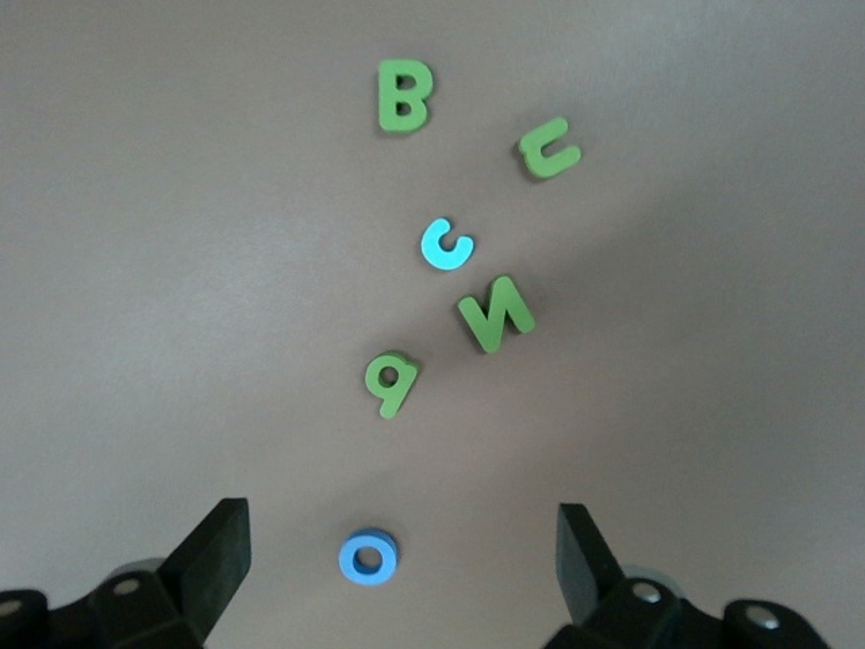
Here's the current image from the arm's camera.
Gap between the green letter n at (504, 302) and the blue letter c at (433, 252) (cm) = 1.5
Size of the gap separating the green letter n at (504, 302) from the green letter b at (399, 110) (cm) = 8.1
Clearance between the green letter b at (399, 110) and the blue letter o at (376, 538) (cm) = 21.3
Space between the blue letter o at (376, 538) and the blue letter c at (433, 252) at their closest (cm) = 15.2
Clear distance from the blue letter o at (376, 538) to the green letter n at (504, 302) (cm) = 12.1
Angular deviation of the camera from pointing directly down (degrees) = 11
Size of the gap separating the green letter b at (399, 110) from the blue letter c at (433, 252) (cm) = 4.2
